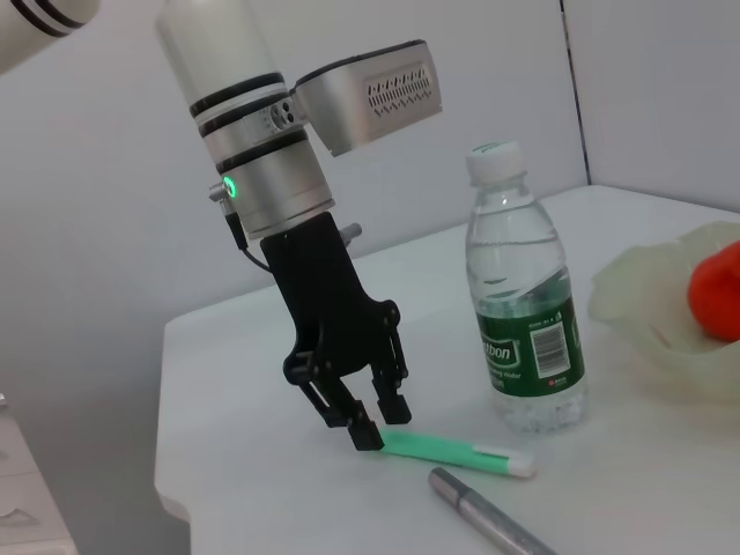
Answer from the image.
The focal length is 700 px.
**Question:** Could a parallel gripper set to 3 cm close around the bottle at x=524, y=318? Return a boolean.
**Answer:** false

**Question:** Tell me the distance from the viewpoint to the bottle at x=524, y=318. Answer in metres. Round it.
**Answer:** 0.41 m

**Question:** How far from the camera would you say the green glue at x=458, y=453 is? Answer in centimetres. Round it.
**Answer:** 43 cm

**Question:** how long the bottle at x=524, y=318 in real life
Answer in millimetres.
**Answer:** 178 mm

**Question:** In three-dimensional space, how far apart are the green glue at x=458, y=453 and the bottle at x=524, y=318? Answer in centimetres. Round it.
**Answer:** 9 cm

